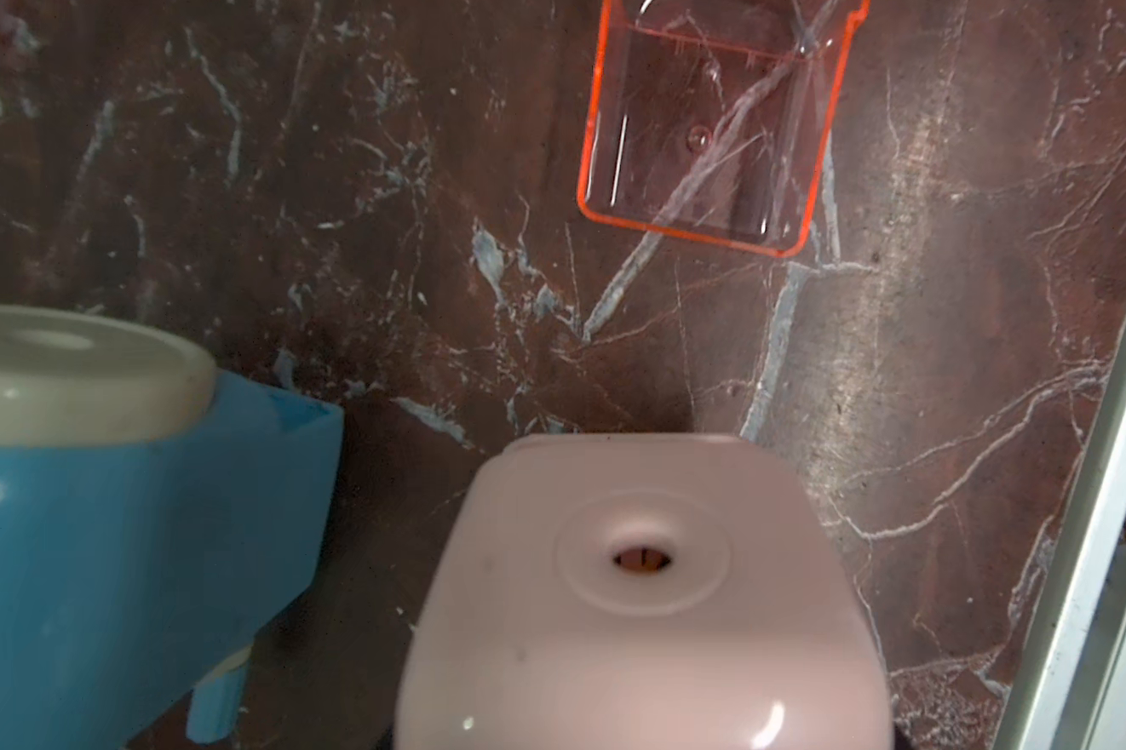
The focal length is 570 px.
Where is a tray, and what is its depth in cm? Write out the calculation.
Pixel: (715, 83)
Edge pixels: (596, 51), (838, 99)
Size in the image = √((838 − 596)² + (99 − 51)²) = 247 px
Real size ≈ 6.4 cm
Distance from the camera = focal length × real size / size in the image = 570 × 6.4 / 247 = 14.8 cm
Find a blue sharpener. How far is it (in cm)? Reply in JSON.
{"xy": [43, 551], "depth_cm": 8.5}
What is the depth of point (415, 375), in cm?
15.8
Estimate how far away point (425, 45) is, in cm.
15.0
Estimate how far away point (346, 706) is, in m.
0.17
